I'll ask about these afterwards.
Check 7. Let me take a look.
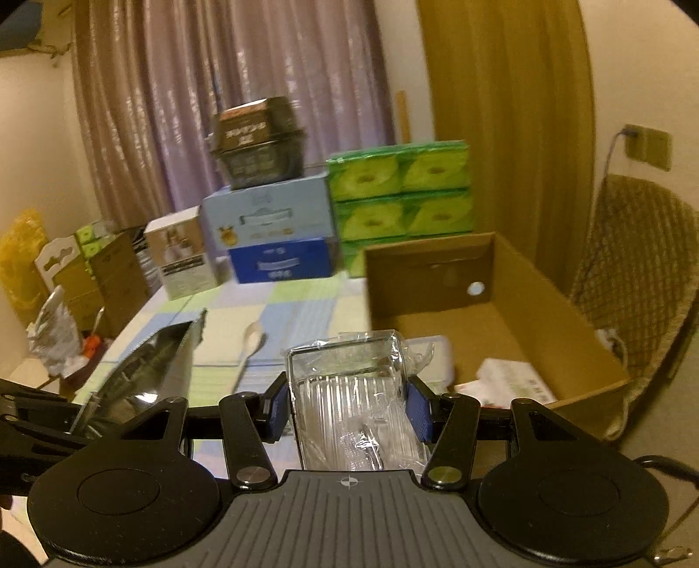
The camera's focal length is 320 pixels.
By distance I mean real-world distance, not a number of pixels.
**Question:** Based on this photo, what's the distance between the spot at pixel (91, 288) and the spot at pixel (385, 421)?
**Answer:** 140.7 centimetres

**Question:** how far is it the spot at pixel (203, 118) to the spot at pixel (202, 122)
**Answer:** 2.4 centimetres

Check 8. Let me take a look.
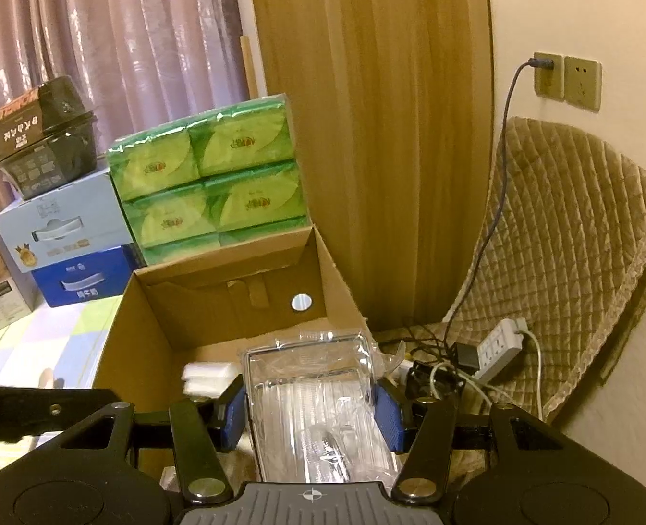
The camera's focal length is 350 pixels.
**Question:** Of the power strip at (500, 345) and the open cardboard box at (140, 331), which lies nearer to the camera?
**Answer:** The open cardboard box

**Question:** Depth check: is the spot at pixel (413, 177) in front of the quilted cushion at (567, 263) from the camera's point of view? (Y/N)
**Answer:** N

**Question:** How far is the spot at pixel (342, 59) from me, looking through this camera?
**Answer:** 61.2 centimetres

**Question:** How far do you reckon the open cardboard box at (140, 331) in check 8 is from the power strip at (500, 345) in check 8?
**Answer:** 61.8 centimetres

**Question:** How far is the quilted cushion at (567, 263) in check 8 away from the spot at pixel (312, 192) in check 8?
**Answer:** 51.8 centimetres

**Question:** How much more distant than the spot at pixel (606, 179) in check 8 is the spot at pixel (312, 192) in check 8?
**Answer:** 34.0 centimetres

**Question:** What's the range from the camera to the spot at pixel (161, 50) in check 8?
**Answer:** 116.5 centimetres

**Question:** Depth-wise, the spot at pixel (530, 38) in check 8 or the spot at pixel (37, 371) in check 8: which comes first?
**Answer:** The spot at pixel (37, 371) in check 8

